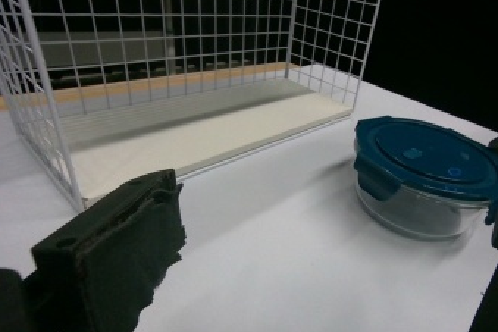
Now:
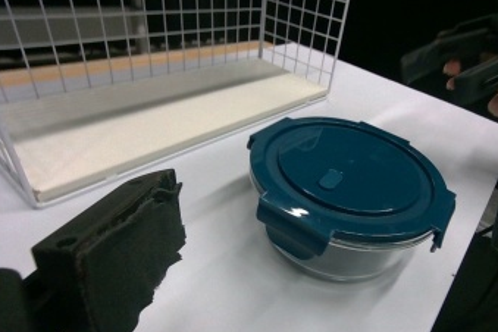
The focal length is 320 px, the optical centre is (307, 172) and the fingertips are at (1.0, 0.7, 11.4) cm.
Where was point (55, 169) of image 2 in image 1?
[101, 179]
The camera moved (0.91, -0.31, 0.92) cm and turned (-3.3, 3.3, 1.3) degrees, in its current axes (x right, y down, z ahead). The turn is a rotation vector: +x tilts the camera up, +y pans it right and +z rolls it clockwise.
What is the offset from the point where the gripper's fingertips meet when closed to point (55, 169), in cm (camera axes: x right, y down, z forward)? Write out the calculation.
Match in image 1: (101, 179)
Lens distortion: small, but the shift is too small to rely on once the turn is undone
Depth by eye ≈ 25.6 cm
Right of the camera ≈ -20.4 cm
Down from the camera ≈ -0.2 cm
From the fingertips = (right, down, depth) - fingertips = (-20.4, -0.2, 25.6) - (1.0, 0.7, 11.4) = (-21.4, -0.9, 14.2) cm
Between the fingers? no
